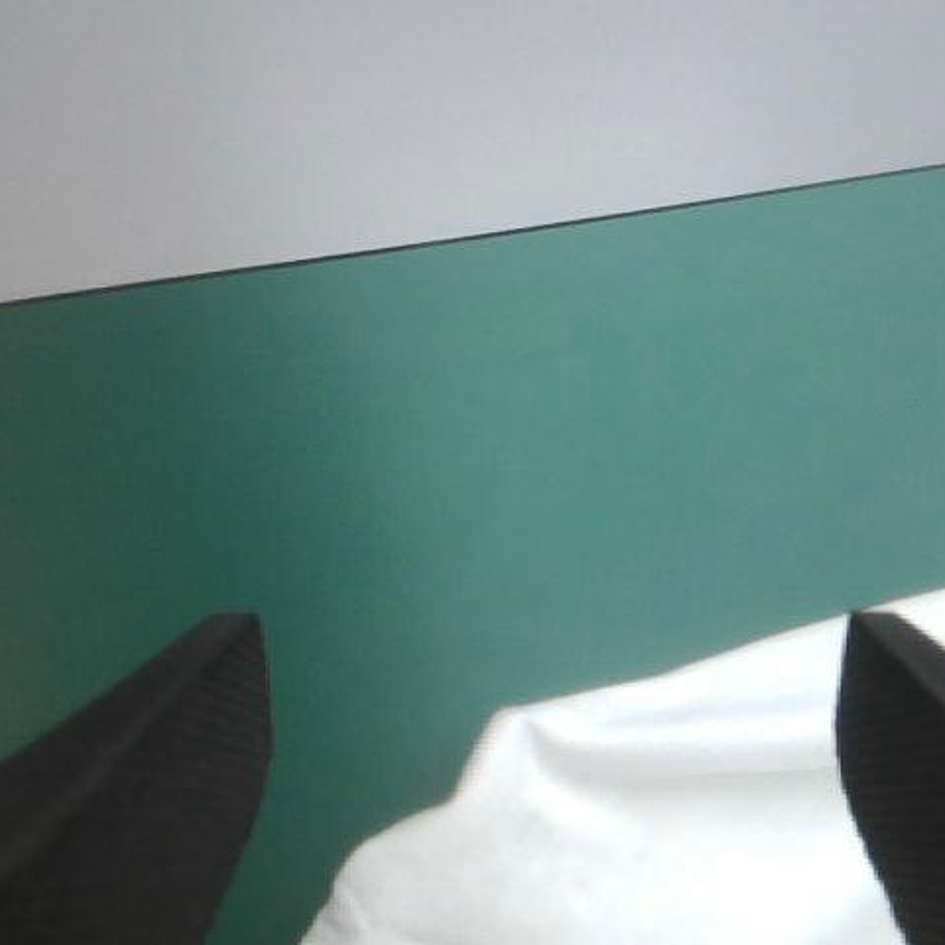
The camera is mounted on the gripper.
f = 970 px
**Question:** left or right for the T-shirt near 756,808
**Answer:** right

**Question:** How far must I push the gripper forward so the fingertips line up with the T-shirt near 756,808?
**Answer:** 9.1 cm

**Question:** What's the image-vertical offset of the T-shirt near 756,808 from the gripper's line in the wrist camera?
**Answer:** down 10.2 cm

